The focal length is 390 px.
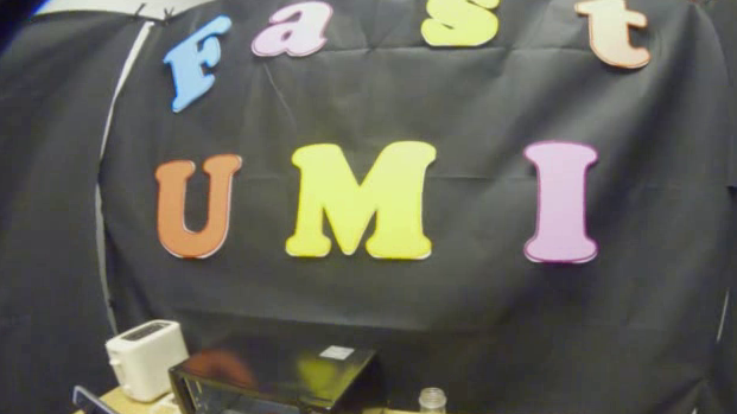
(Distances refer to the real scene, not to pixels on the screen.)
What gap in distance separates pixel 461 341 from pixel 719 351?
624 millimetres

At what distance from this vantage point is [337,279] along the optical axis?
874 millimetres

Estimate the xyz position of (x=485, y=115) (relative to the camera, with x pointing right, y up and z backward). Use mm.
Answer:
(249, 243, -816)

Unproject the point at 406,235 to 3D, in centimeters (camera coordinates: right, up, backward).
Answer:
(8.4, -7.2, -83.9)

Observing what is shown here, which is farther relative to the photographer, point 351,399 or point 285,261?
point 285,261

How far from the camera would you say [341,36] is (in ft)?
3.058

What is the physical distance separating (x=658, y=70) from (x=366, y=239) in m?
0.847

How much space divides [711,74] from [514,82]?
0.522 m

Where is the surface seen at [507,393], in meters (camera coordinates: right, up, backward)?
(0.297, -0.474, -0.715)

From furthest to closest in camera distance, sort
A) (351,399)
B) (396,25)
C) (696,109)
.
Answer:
(396,25)
(696,109)
(351,399)

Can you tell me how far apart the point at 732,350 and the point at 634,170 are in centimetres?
51.9

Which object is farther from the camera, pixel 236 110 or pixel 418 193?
pixel 236 110

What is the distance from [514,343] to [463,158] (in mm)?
481

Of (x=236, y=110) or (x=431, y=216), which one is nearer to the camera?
(x=431, y=216)

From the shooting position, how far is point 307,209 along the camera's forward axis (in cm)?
91.4

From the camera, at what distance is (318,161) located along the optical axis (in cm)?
91.7

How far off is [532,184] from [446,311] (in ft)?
1.203

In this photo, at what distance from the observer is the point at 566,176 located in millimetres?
732

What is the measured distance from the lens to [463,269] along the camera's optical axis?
2.568 ft

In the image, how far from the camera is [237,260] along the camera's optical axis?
3.151ft

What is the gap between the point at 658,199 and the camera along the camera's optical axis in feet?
2.156

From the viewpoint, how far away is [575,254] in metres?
0.706

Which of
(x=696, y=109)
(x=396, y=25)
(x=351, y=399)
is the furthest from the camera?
(x=396, y=25)
